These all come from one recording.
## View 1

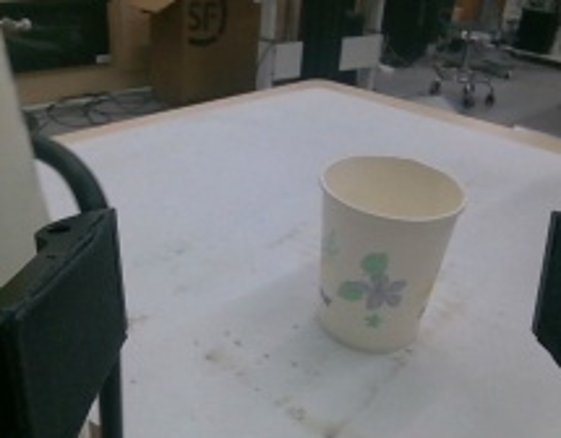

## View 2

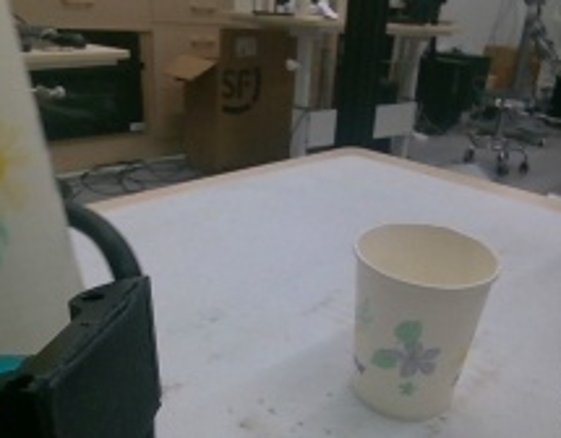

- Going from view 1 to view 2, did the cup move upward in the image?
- no
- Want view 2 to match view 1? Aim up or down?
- down
